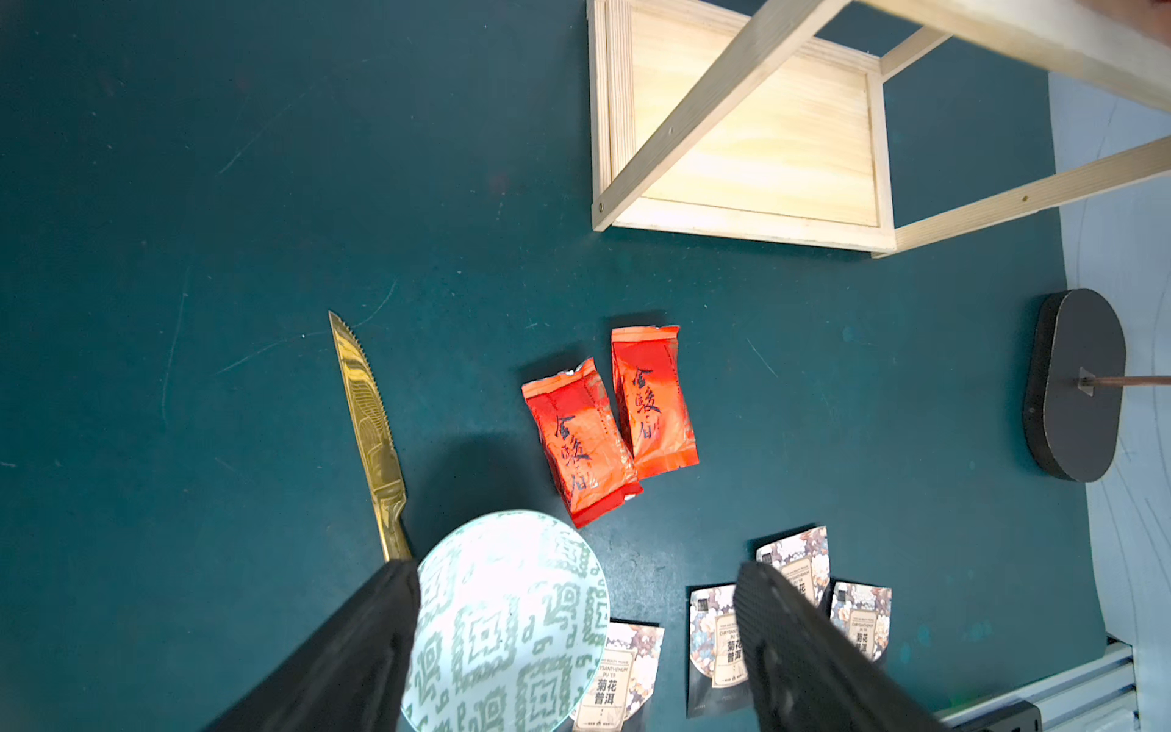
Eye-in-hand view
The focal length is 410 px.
> If a laser pointer's dot moved from the packet near (567, 400) to the gold serrated knife near (368, 413) on a screen displaying this picture, would it travel left or right?
A) left
B) right
A
> Would the gold serrated knife near (368, 413) get closer to the centre if the camera's view shifted right?
A) no
B) yes
A
